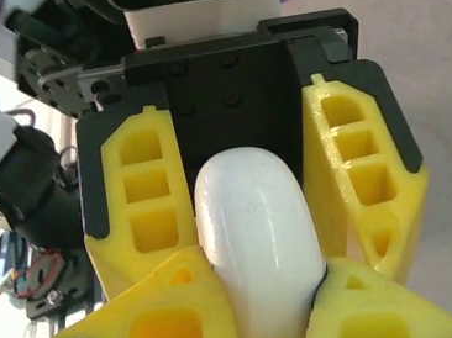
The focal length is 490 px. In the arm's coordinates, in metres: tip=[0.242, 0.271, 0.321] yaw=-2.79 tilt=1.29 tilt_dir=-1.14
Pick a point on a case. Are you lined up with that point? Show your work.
Case: pixel (250, 207)
Where the gripper would land if lowered straight down: (269, 288)
Offset right in the picture: about 0.003 m
Offset up in the picture: about 0.004 m
Picture right, in the arm's axes = (cos(yaw), sin(yaw)) = (cos(-2.79), sin(-2.79)) = (-0.939, -0.344)
Picture up, in the arm's axes = (-sin(yaw), cos(yaw)) = (0.344, -0.939)
Move = offset right * picture right + offset up * picture up = 0.003 * (-0.939, -0.344) + 0.004 * (0.344, -0.939) = (-0.001, -0.005) m
Target = tip + move = (0.242, 0.271) + (-0.001, -0.005) = (0.241, 0.266) m
Length of the move = sqrt((-0.001)^2 + (-0.005)^2) = 0.005 m
Lined up (within 0.02 m)? 0.005 < 0.02, so yes
